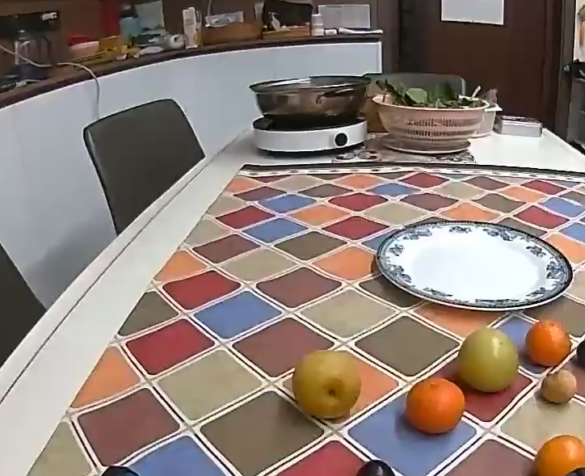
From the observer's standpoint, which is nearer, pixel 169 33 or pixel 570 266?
pixel 570 266

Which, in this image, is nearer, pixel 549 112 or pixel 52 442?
pixel 52 442

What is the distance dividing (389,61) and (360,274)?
6.372 feet

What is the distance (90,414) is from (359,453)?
0.716 ft

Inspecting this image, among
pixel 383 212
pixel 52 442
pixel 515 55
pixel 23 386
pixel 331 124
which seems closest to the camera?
pixel 52 442

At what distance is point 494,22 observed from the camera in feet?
7.445

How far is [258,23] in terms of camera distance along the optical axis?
2207 mm

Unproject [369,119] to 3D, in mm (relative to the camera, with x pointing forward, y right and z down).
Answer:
(1112, 170, -276)

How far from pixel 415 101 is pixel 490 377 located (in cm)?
84.6

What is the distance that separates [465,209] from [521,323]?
29.9cm

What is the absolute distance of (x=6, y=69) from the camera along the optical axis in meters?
1.467

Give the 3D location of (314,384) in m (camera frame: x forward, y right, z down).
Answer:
(0.321, 0.014, 0.097)

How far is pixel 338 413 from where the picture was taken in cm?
32.4

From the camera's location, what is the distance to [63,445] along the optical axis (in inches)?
12.93

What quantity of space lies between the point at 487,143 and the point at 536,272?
68.2 centimetres

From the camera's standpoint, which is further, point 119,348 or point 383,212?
point 383,212

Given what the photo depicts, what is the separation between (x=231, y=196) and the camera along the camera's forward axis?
0.817 metres

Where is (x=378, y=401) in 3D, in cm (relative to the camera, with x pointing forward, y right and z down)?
(34.7, 6.3, 11.9)

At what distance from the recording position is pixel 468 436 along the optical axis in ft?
0.997

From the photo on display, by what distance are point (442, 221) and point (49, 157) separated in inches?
41.73

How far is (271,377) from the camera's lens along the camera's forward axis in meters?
0.385

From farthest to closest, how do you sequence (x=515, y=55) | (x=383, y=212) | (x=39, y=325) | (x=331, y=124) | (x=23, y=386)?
(x=515, y=55) > (x=331, y=124) > (x=383, y=212) > (x=39, y=325) > (x=23, y=386)

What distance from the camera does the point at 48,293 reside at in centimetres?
121.1
